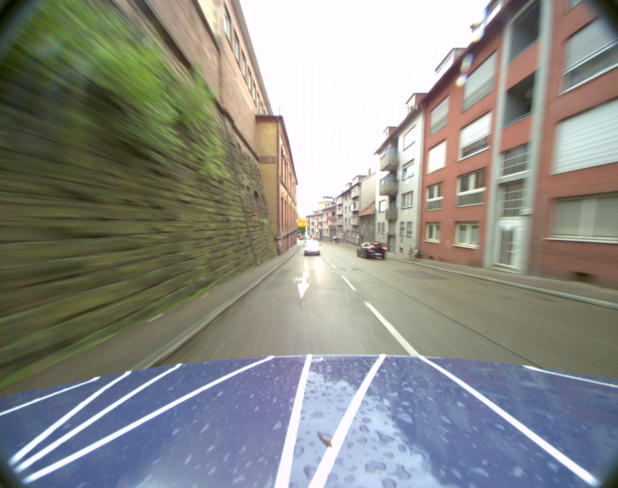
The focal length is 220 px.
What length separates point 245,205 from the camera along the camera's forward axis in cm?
1242

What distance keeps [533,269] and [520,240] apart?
139 cm

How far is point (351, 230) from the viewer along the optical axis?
47396 mm

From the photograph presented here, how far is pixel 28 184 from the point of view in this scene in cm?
275

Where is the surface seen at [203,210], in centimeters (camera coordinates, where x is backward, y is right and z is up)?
(-741, -363, 122)

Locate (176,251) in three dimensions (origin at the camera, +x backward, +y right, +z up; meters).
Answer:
(-5.50, -3.39, -0.13)

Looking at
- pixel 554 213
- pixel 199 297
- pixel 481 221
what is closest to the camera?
pixel 199 297

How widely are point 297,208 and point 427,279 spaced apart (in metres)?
45.6

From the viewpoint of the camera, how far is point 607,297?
19.7ft

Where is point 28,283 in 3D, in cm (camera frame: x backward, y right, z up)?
(-255, -331, -43)

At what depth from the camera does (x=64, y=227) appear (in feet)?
10.1

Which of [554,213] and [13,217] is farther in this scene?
[554,213]

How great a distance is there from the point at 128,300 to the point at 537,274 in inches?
505

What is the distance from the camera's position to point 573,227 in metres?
7.40

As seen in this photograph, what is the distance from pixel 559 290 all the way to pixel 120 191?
12.1 metres

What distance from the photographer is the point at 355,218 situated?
137ft

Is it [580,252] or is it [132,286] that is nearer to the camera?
[132,286]

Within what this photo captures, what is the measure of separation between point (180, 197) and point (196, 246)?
1.45m

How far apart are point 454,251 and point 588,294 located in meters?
7.12

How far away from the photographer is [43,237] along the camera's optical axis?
2807 millimetres

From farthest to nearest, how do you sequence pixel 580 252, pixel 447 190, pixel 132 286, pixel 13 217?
pixel 447 190 → pixel 580 252 → pixel 132 286 → pixel 13 217

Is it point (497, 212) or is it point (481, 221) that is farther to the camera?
point (481, 221)

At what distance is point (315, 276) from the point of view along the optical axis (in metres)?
10.4
